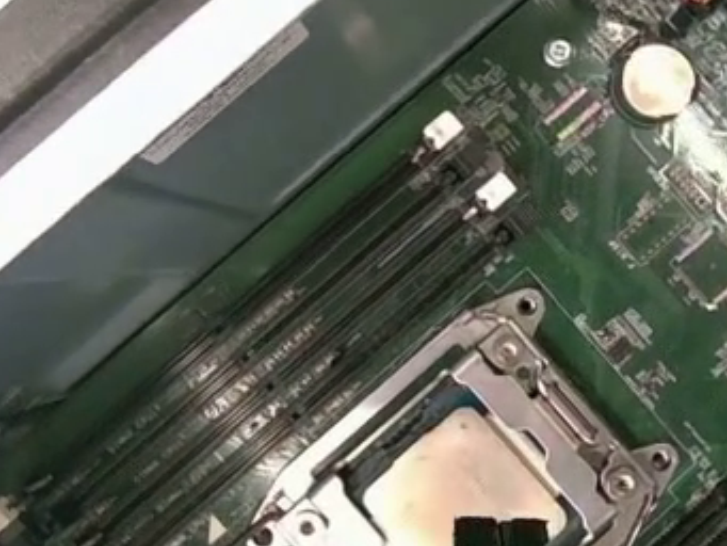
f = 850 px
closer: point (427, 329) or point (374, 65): point (374, 65)
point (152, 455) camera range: 23.3 cm
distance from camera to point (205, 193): 16.3 cm
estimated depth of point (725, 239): 22.4 cm
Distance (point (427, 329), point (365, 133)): 5.5 cm
